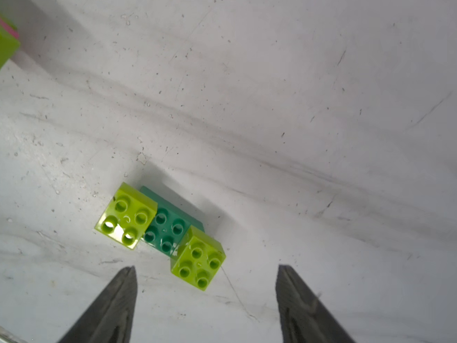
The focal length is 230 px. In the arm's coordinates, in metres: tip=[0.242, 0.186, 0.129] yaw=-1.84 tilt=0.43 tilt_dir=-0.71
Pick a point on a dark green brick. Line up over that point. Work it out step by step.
Dark green brick: at (167, 227)
Where the gripper would land: (183, 199)
Error right in the picture ≈ -0.014 m
Error up in the picture ≈ -0.016 m
Picture right, in the arm's axes = (cos(yaw), sin(yaw)) = (cos(-1.84), sin(-1.84)) = (-0.266, -0.964)
Picture up, in the arm's axes = (-sin(yaw), cos(yaw)) = (0.964, -0.266)
Move = error right * picture right + error up * picture up = -0.014 * (-0.266, -0.964) + (-0.016) * (0.964, -0.266) = (-0.012, 0.018) m
New position = tip + move = (0.242, 0.186) + (-0.012, 0.018) = (0.230, 0.204) m
Distance to move = sqrt((-0.012)^2 + 0.018^2) = 0.022 m
Lined up before moving (within 0.02 m)? 0.022 >= 0.02, so no
